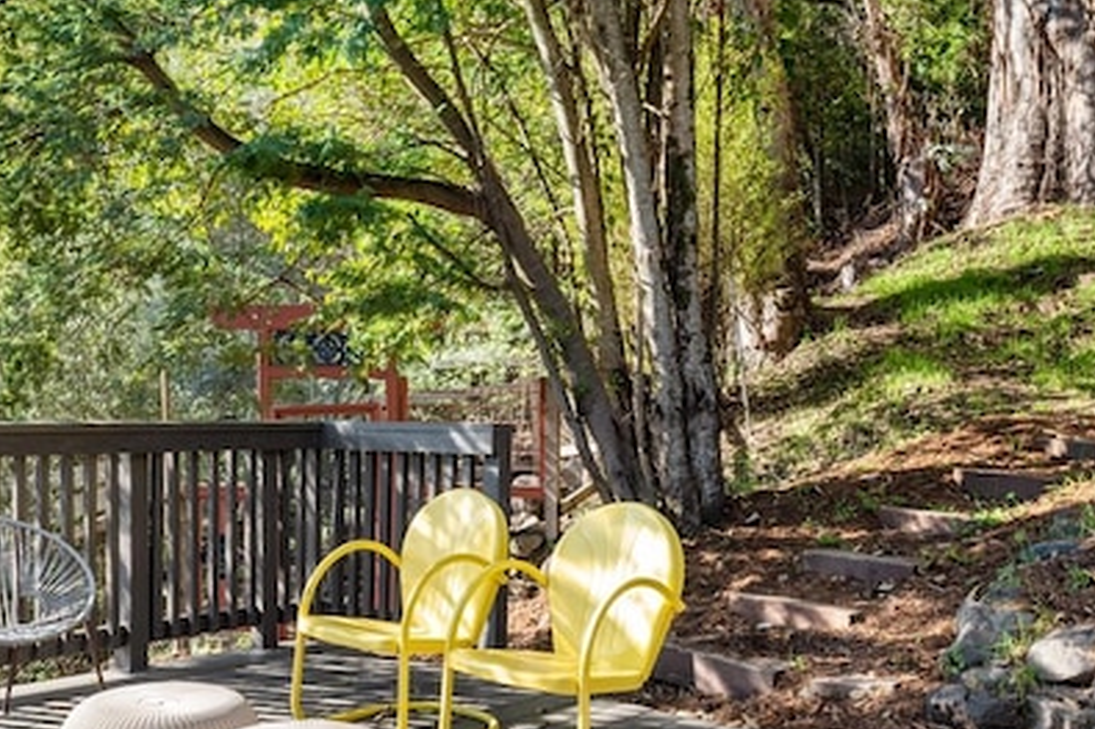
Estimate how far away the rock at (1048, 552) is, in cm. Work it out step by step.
Opposite edges: (1022, 552), (1081, 548)
Real span ≈ 22.0 cm
Span in the image = √((1081 − 1022)² + (552 − 548)²) = 59 px
Focal length ≈ 1260 px
Depth = focal length × real span / span in the image = 1260 × 22.0 / 59 = 469.8 cm
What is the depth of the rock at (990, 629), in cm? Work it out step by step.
Opposite edges: (954, 621), (1034, 621)
Real span ≈ 27.0 cm
Span in the image = 1034 − 954 = 80 px
Depth = focal length × real span / span in the image = 1260 × 27.0 / 80 = 425.2 cm
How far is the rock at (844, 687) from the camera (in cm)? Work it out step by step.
Opposite edges: (802, 689), (899, 686)
Real span ≈ 33.6 cm
Span in the image = √((899 − 802)² + (689 − 686)²) = 97 px
Depth = focal length × real span / span in the image = 1260 × 33.6 / 97 = 436.5 cm
